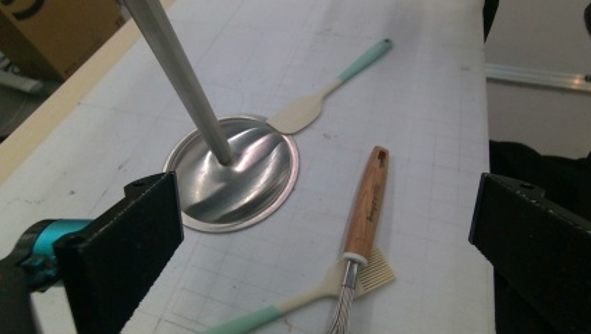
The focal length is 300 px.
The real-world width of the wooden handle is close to 2.1 centimetres.
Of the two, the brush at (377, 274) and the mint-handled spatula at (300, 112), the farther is the mint-handled spatula.
